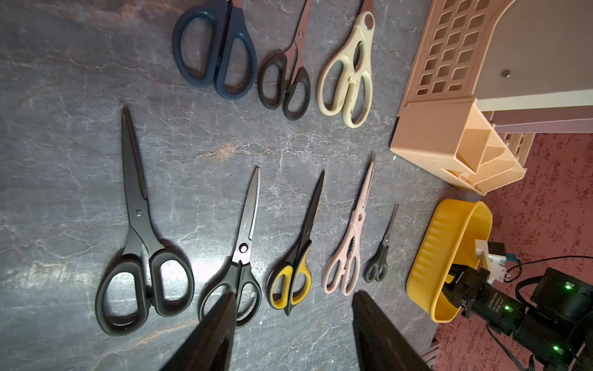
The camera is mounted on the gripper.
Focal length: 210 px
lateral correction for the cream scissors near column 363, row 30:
right
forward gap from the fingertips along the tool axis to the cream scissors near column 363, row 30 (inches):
9.0
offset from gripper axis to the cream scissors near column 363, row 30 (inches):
right by 3.2, up by 5.1
